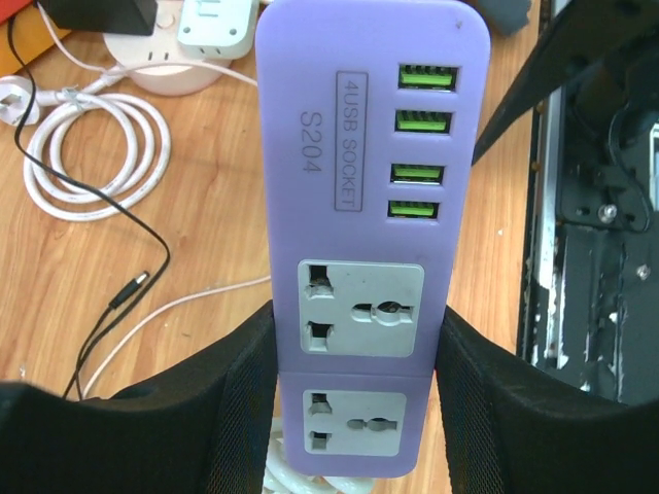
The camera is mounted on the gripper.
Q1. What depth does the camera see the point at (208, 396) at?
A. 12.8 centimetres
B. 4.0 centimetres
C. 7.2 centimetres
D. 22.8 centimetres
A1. C

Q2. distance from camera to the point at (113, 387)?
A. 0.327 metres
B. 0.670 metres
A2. A

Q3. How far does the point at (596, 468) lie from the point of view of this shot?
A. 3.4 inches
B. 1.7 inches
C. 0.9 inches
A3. B

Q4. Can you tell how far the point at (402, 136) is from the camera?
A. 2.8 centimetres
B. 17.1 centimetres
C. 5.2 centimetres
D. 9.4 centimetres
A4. D

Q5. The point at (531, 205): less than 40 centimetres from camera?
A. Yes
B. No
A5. A

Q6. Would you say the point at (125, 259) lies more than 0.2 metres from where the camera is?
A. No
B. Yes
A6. B

